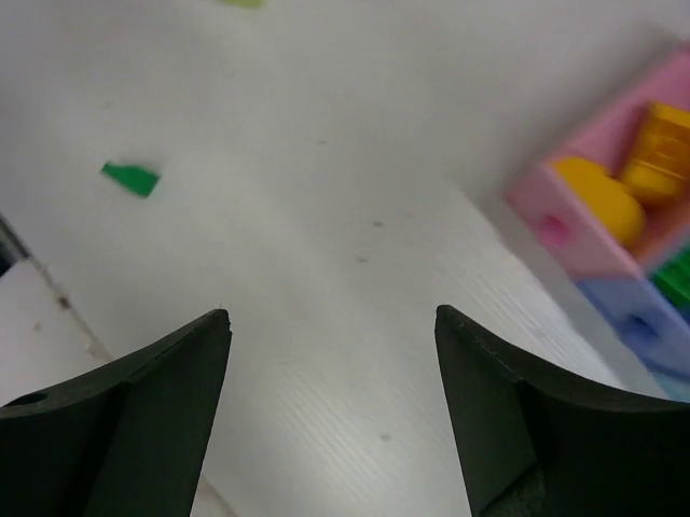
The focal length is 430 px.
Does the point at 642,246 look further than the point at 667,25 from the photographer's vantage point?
No

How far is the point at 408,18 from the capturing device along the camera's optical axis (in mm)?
298

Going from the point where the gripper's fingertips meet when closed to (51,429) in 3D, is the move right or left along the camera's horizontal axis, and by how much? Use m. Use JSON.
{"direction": "left", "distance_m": 0.037}

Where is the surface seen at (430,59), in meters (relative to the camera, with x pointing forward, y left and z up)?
(0.295, -0.058, 0.141)

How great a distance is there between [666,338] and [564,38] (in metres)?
0.206

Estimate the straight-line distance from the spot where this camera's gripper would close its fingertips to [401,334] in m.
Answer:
0.148

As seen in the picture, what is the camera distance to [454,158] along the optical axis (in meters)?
0.291

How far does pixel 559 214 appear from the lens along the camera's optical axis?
0.232 meters

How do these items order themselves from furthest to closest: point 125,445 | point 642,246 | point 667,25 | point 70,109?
point 70,109 → point 667,25 → point 642,246 → point 125,445

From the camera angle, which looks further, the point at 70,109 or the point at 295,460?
the point at 70,109

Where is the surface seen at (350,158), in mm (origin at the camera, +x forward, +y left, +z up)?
(297, -3, 71)

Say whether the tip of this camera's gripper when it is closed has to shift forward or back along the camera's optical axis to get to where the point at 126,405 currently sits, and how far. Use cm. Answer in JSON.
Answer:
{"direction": "back", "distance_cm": 6.9}

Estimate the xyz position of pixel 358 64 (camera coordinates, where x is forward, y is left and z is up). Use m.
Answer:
(0.300, -0.008, 0.140)

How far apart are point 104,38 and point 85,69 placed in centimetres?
2.7

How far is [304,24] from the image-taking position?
305 millimetres

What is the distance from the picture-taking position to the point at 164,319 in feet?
0.992

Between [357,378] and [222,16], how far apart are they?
27.8 centimetres

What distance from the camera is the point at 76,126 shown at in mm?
316

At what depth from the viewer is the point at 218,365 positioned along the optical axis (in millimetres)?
136

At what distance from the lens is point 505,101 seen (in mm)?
290

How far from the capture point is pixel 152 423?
9.1 centimetres

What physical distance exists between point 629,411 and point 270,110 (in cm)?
29.6

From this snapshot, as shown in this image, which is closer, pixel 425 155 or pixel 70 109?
pixel 425 155

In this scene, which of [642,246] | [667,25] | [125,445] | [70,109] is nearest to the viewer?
[125,445]

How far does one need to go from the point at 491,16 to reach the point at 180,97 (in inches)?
8.99

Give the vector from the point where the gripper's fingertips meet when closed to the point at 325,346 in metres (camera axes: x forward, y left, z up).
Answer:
(0.142, 0.010, -0.039)

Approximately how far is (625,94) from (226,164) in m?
0.275
